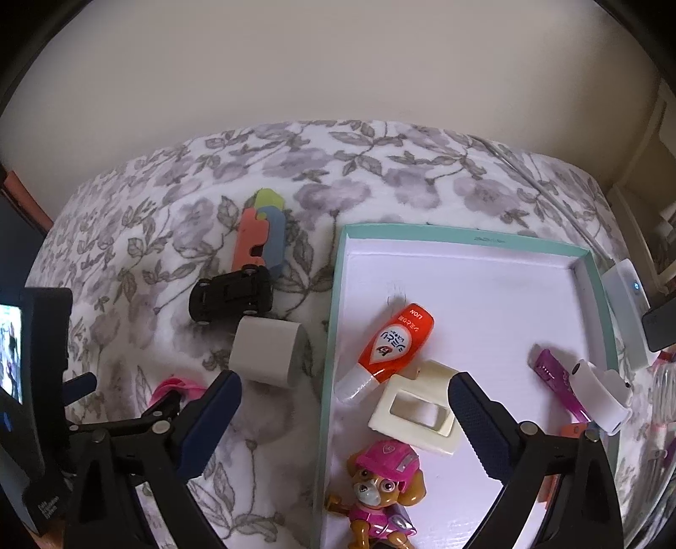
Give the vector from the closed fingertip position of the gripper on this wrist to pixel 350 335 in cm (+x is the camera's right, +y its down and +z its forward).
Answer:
(0.4, -1.1, 4.7)

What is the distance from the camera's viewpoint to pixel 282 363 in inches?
5.84

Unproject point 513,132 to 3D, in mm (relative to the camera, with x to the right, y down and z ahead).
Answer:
(252, -243, 264)

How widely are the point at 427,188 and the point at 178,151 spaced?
1.323ft

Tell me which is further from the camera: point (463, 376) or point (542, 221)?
point (542, 221)

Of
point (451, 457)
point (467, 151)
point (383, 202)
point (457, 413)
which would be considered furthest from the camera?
point (467, 151)

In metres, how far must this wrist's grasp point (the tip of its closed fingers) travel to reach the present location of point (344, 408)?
0.044

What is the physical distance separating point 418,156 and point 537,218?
0.148m

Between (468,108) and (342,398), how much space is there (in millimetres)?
381

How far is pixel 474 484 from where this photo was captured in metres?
0.123

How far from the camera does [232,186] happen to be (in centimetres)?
26.0

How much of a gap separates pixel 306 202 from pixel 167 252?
160 millimetres

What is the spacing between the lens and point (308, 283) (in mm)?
199

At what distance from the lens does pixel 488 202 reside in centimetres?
21.8

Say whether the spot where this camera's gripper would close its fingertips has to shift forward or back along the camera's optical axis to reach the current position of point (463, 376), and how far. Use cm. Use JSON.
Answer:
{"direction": "back", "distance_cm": 3.3}

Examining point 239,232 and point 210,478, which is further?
point 239,232

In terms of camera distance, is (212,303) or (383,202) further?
(383,202)

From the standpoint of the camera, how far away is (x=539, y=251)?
6.85 inches

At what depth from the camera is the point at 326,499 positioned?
121 mm

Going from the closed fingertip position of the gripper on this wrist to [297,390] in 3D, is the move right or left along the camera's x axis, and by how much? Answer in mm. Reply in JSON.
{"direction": "left", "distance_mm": 31}

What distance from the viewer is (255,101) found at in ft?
0.968

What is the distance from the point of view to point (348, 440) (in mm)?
147

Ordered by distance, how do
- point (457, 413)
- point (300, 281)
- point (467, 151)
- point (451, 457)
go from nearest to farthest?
1. point (457, 413)
2. point (451, 457)
3. point (300, 281)
4. point (467, 151)

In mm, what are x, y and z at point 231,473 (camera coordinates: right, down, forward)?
(-79, 125, 143)

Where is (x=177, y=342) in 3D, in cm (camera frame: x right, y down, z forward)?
(-14.1, 3.8, 18.8)

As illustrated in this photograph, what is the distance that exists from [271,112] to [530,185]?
1.221ft

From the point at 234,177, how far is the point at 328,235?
155 millimetres
